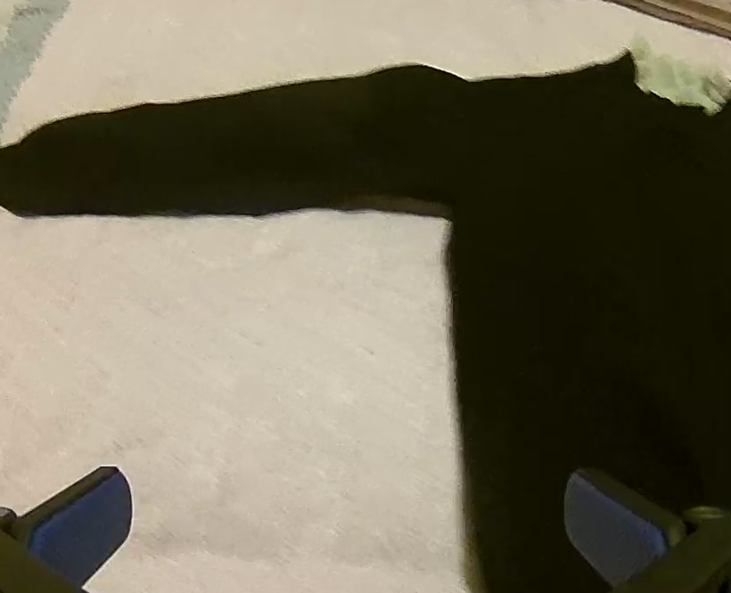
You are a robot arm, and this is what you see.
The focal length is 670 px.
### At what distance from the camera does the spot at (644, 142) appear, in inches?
Around 23.5 in

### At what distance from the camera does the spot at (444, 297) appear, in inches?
Around 18.6 in

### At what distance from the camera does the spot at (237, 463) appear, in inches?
Around 15.4 in

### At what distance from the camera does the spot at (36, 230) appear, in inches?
Around 18.2 in

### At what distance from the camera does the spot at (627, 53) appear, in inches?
Around 25.9 in

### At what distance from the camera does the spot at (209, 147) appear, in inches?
Around 20.3 in

